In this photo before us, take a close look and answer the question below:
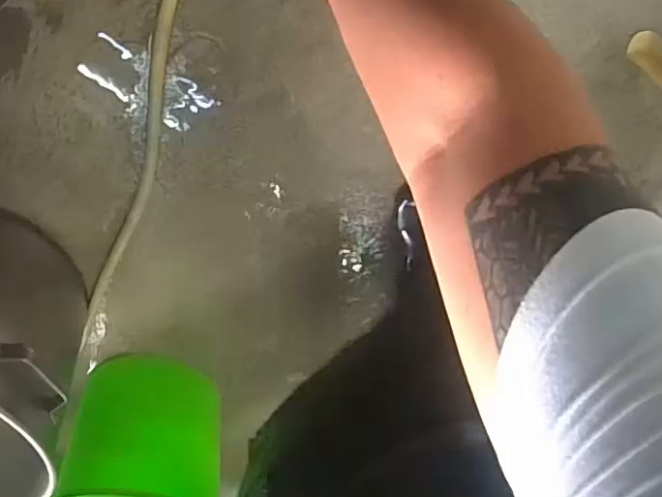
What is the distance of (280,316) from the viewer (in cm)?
94.2

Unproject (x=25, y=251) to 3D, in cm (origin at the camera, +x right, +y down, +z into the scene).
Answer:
(-42.5, -0.1, 75.9)

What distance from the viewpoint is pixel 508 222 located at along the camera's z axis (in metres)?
0.210

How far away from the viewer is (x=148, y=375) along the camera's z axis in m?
0.981

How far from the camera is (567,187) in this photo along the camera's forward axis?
0.667ft

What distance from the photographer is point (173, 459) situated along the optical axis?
35.82 inches

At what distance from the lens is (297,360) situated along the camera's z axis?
1008 mm

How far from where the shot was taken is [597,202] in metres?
0.201

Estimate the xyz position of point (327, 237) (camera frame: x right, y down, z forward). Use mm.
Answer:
(-4, -15, 833)

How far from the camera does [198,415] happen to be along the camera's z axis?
38.45 inches

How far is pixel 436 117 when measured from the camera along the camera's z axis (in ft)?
0.865
